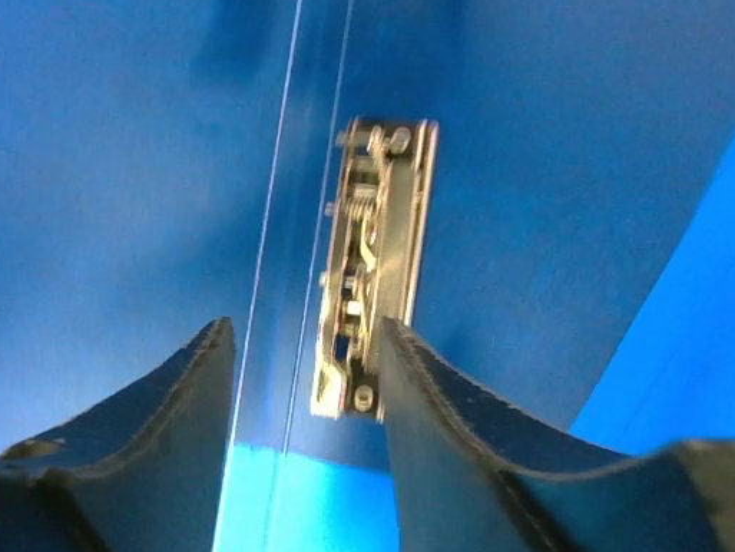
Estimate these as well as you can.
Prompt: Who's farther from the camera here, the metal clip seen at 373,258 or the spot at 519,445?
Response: It would be the metal clip seen at 373,258.

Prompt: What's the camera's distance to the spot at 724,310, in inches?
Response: About 8.0 in.

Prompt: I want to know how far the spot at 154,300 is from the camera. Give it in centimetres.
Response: Maybe 21.4 cm.

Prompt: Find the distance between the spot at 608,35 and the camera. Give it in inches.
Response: Its depth is about 8.3 in.

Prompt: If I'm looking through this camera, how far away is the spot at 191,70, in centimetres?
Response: Estimated at 21.8 cm.

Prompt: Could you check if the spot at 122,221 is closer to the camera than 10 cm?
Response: No

